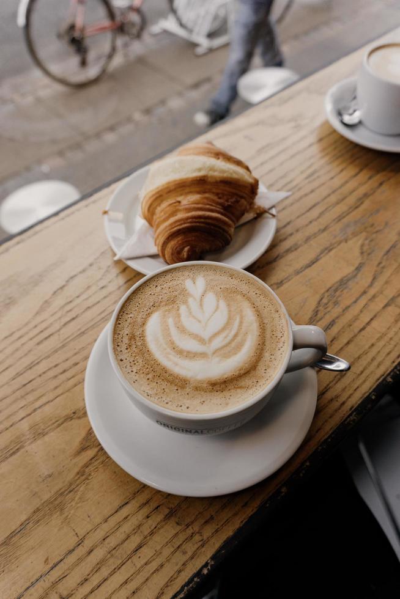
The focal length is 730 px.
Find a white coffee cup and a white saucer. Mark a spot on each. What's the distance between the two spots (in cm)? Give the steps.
White coffee cup: pixel (242, 411), depth ≈ 44.1 cm
White saucer: pixel (189, 451), depth ≈ 47.1 cm
Offset in the image plane ≈ 4.5 cm
Depth offset = 47.1 − 44.1 = 3.0 cm
Total distance = √(offset in the image plane² + depth offset²) = √(4.5² + 3.0²) = 5.4 cm
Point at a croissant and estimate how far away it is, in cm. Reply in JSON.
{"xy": [196, 201], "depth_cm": 58.6}
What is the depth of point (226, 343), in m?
0.474
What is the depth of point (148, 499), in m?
0.474
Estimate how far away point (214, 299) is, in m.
0.495
